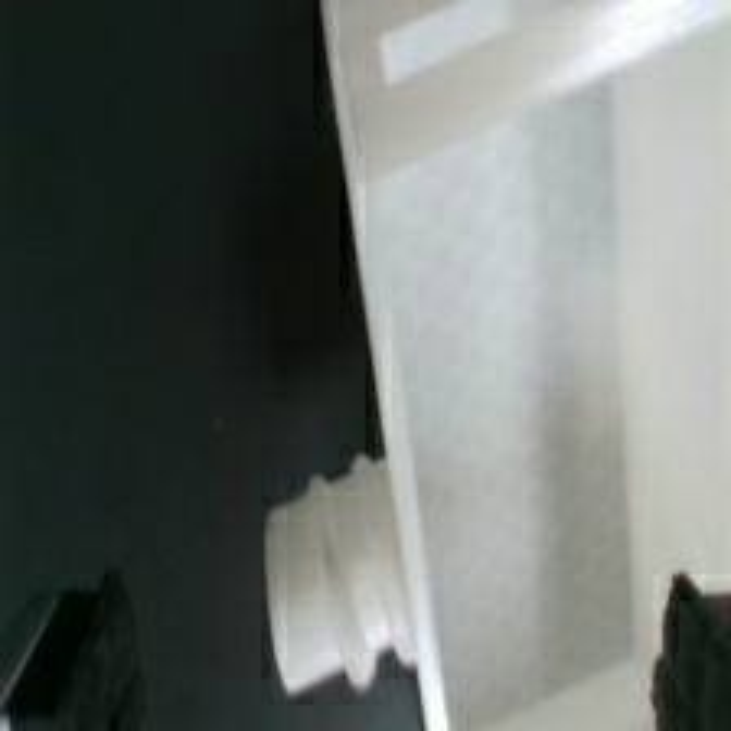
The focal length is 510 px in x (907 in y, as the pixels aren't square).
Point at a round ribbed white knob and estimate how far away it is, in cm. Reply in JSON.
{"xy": [327, 572], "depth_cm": 9.6}
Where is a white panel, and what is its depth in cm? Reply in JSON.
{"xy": [523, 327], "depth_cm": 13.3}
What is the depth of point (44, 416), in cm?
12.5
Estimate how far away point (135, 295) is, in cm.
12.1
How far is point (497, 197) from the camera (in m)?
0.12
